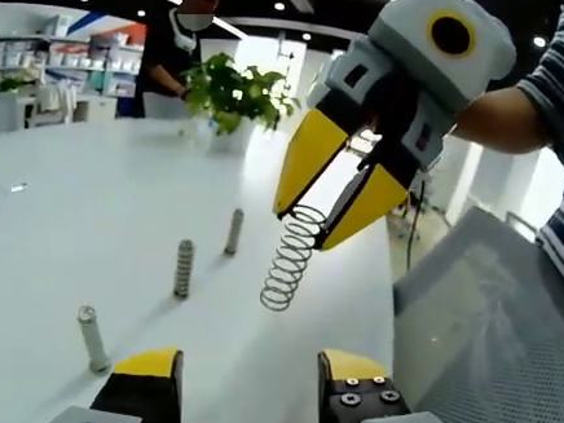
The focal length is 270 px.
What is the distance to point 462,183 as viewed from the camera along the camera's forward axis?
4.07 m

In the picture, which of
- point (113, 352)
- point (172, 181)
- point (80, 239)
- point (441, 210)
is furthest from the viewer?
point (441, 210)

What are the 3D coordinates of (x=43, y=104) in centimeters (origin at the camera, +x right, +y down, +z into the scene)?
(-213.2, -103.6, 163.5)

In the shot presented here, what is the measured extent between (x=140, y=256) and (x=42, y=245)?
0.409 feet

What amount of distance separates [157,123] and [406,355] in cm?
132.1

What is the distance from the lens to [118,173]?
0.47m

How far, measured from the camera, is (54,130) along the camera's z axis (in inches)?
27.68

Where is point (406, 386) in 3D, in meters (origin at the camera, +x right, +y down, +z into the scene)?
(0.131, 0.171, 0.213)

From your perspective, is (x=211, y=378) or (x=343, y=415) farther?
(x=211, y=378)

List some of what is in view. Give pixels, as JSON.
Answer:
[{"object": "spring", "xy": [289, 258]}]

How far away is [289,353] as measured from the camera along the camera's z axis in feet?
0.68

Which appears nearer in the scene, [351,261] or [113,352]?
[113,352]

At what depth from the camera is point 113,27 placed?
334.4 centimetres

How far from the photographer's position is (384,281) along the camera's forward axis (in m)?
0.37

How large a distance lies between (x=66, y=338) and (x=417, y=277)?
40.9 cm

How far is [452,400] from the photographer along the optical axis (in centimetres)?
15.6

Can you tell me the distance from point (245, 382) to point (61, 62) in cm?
504.6

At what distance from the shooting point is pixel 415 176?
12.8 centimetres
